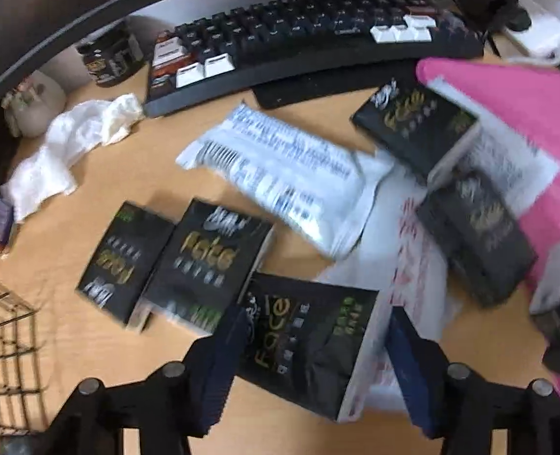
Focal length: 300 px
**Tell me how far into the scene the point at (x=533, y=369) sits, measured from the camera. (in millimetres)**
101

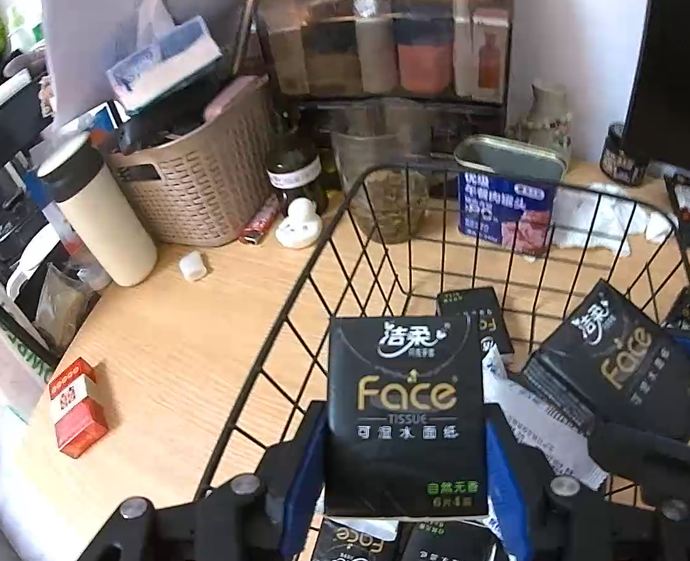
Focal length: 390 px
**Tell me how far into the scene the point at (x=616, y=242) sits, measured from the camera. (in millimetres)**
299

